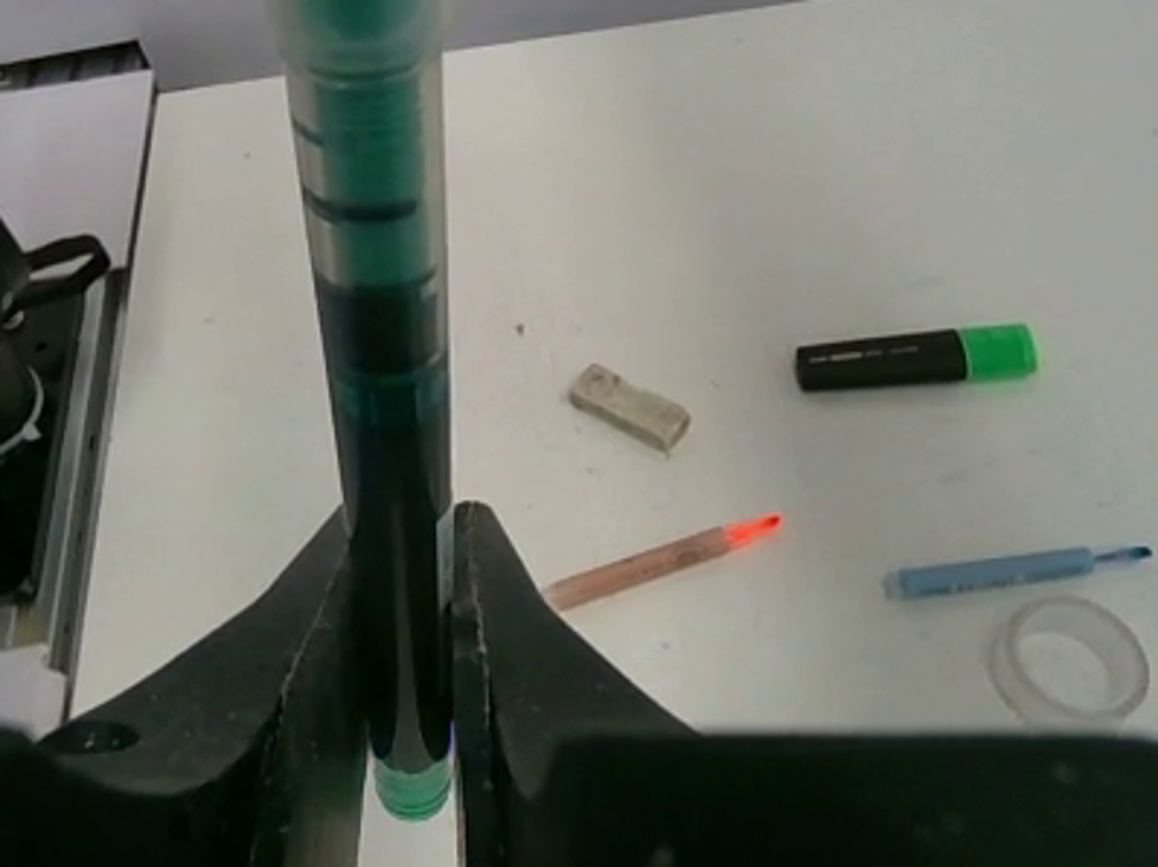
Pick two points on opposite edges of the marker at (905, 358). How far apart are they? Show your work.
Real size ≈ 10.7 cm
Edges: (795, 367), (1033, 349)
Apparent size = sqrt((1033 - 795)^2 + (367 - 349)^2) = 239 px
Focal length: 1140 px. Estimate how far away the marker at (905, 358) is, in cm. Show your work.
Depth = focal length * real size / apparent size = 1140 * 10.7 / 239 = 51.0 cm
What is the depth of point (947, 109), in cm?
64.8
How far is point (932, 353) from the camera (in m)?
0.519
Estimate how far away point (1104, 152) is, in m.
0.612
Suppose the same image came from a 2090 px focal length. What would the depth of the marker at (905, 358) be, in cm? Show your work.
Depth = focal length * real size / apparent size = 2090 * 10.7 / 239 = 93.6 cm
